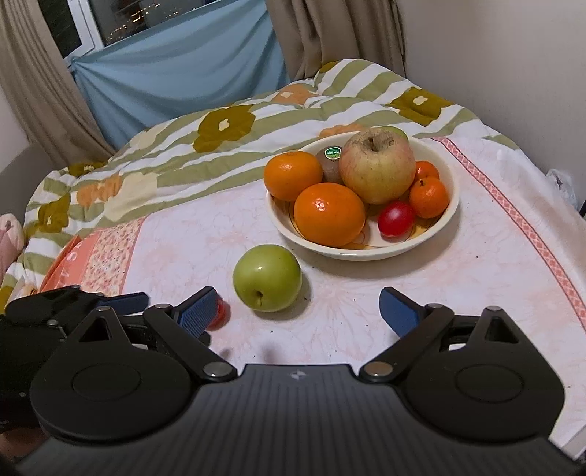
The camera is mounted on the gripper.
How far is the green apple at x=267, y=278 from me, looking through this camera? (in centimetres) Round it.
20 cm.

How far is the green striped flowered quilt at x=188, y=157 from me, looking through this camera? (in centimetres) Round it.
88 cm.

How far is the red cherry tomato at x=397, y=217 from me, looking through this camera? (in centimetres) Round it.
23 cm.

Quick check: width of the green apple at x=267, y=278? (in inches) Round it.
2 in.

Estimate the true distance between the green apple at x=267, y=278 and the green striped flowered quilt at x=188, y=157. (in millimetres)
816 mm.

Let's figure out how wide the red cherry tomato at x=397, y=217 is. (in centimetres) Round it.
4 cm.

